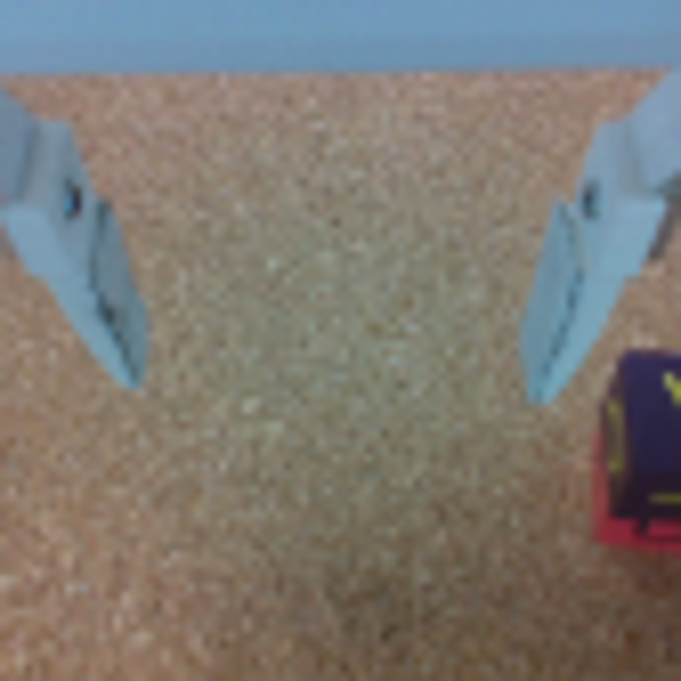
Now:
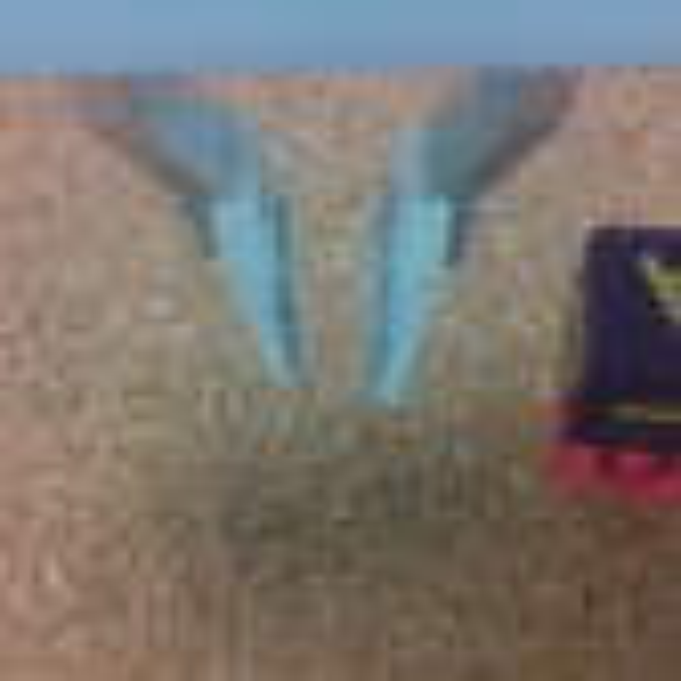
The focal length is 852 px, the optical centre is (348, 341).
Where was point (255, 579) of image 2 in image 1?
[360, 636]
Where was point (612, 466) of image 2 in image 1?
[646, 533]
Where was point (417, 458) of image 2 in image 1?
[483, 527]
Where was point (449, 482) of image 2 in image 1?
[512, 547]
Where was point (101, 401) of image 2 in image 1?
[214, 489]
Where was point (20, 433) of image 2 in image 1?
[149, 520]
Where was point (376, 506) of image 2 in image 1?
[454, 570]
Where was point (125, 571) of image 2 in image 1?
[253, 634]
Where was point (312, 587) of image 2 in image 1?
[408, 641]
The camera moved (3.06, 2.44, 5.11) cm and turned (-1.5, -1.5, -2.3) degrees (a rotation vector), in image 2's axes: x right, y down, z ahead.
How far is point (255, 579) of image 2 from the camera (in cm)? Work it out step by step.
Same point in image 1: (360, 636)
Lens distortion: small
Without the rotation = (360, 636) rotated by (1.5, 1.5, 2.3) degrees = (371, 612)
Disparity in x = 371 - 255 = 116 px
Pixels from centre = 371 - 348 = 23 px
Depth = (focal length · move right - pixels from centre · move ahead) / disparity = (852 · 3.06 - 23 · 5.11) / 116 = (2607.12 - 117.53) / 116 = 2489.59 / 116 = 21.5 cm
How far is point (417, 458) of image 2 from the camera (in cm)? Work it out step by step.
Same point in image 1: (483, 527)
Lens distortion: small
Without the rotation = (483, 527) rotated by (1.5, 1.5, 2.3) degrees = (498, 510)
Disparity in x = 498 - 417 = 81 px
Pixels from centre = 498 - 348 = 150 px
Depth = (focal length · move right - pixels from centre · move ahead) / disparity = (852 · 3.06 - 150 · 5.11) / 81 = (2607.12 - 766.5) / 81 = 1840.62 / 81 = 22.7 cm
